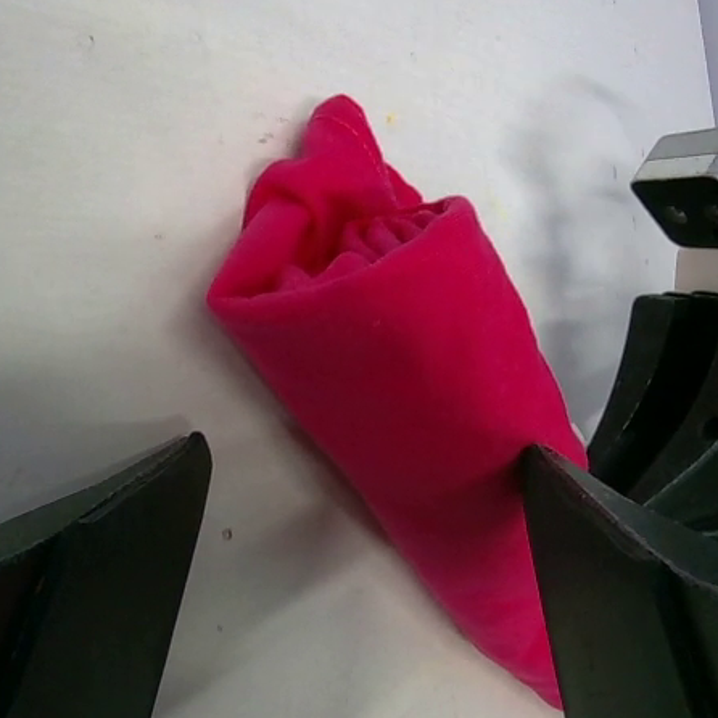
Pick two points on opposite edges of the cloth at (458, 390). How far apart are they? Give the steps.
Physical size ≈ 6.1 cm
Edges: (348, 477), (532, 333)
Size in the image = √((532 - 348)² + (477 - 333)²) = 234 px
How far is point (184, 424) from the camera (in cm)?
15.4
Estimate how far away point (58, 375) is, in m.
0.133
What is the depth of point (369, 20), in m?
0.219
